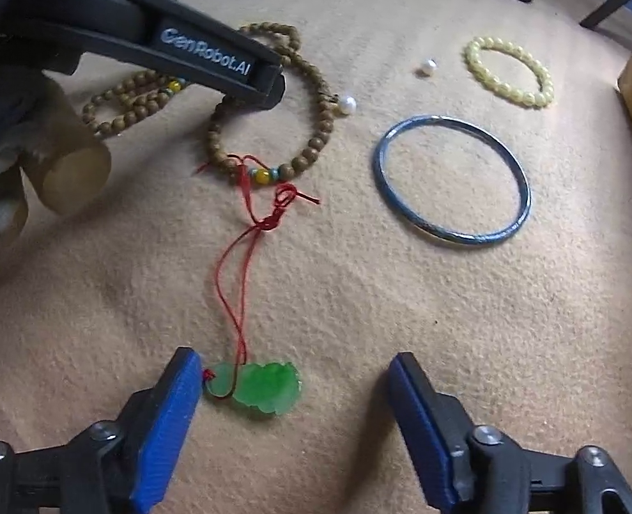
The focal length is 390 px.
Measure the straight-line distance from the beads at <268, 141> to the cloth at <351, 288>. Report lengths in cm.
7.6 cm
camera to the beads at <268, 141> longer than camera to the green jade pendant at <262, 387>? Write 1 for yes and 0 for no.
1
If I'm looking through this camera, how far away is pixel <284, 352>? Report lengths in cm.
About 12.6 cm from the camera.
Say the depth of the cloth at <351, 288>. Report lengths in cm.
13.5 cm, roughly.
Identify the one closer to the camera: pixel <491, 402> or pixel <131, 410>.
Going with pixel <131, 410>.
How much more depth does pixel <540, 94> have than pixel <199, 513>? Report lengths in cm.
Pixel <540, 94> is farther by 8.2 cm.
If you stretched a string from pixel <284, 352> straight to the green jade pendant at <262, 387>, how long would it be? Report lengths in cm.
I get 1.4 cm.
